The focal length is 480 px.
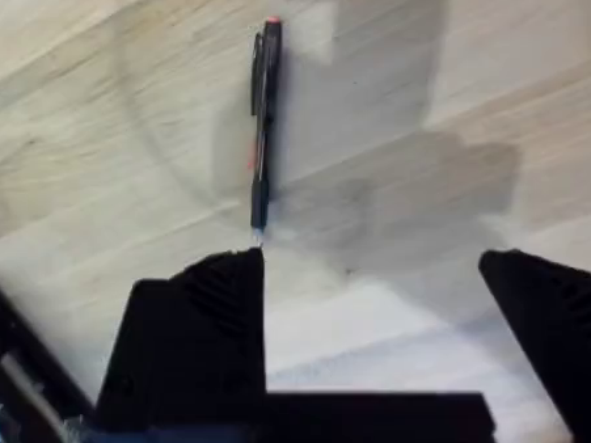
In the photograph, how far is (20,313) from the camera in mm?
369

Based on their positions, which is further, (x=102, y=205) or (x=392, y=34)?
(x=102, y=205)

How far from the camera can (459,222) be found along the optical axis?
1.030ft

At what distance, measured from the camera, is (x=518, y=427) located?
380 mm

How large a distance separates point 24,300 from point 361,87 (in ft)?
0.986

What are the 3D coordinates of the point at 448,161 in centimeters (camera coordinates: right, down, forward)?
(9.3, -3.6, 29.9)

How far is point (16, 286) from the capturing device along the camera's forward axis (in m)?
0.359

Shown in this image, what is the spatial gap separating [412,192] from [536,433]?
0.227 metres

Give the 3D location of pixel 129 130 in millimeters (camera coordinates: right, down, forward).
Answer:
(-108, -59, 304)

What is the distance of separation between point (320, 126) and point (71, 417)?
316 mm

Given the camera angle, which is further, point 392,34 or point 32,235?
point 32,235

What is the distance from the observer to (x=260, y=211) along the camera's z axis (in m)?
0.308

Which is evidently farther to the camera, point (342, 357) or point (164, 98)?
point (342, 357)

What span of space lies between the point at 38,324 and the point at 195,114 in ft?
0.728

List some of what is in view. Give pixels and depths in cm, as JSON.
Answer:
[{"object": "dark pen", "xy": [262, 122], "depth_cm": 28.7}]

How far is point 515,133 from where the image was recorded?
289 millimetres

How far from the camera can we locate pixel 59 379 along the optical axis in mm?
386

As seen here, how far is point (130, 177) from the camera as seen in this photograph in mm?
316
